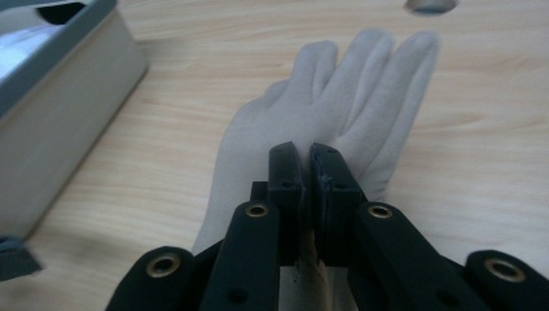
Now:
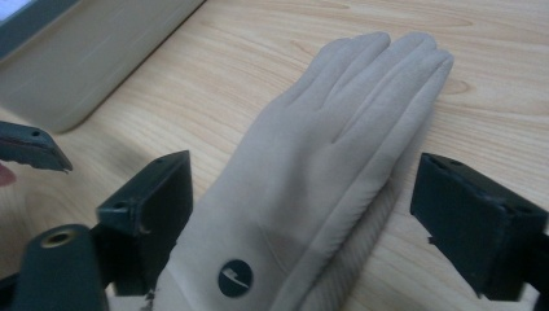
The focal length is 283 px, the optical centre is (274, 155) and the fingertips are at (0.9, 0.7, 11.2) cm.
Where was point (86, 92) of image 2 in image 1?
[30, 202]
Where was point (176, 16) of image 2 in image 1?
[116, 100]
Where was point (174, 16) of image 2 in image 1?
[113, 100]
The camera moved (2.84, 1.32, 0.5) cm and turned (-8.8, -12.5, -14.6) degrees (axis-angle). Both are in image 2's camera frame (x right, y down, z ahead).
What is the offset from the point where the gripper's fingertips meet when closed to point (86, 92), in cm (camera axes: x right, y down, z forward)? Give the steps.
Same point in image 1: (30, 202)
Lens distortion: small
Without the rotation = (30, 202) rotated by (8.8, 12.5, 14.6) degrees = (123, 108)
Shift in x = 123 - 86 = 37 px
Pixels from centre = 123 - 274 = -151 px
Depth = (focal length * move right - pixels from centre * move ahead) / shift = (283 * 2.84 - (-151) * 0.5) / 37 = (803.72 - (-75.5)) / 37 = 879.22 / 37 = 23.8 cm
Right of the camera: about -16.0 cm
Down from the camera: about -5.3 cm
From the fingertips = (right, down, depth) - fingertips = (-16.0, -5.3, 23.8) - (0.9, 0.7, 11.2) = (-16.9, -6.0, 12.6) cm
Between the fingers? no
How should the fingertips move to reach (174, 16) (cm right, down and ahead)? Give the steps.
Same point in image 1: (113, 100)
Lens distortion: small
Without the rotation = (113, 100) rotated by (8.8, 12.5, 14.6) degrees = (203, 30)
Shift in x = 203 - 174 = 29 px
Pixels from centre = 203 - 274 = -71 px
Depth = (focal length * move right - pixels from centre * move ahead) / shift = (283 * 2.84 - (-71) * 0.5) / 29 = (803.72 - (-35.5)) / 29 = 839.22 / 29 = 28.9 cm
Right of the camera: about -10.3 cm
Down from the camera: about -14.4 cm
From the fingertips = (right, down, depth) - fingertips = (-10.3, -14.4, 28.9) - (0.9, 0.7, 11.2) = (-11.2, -15.1, 17.7) cm
Between the fingers? no
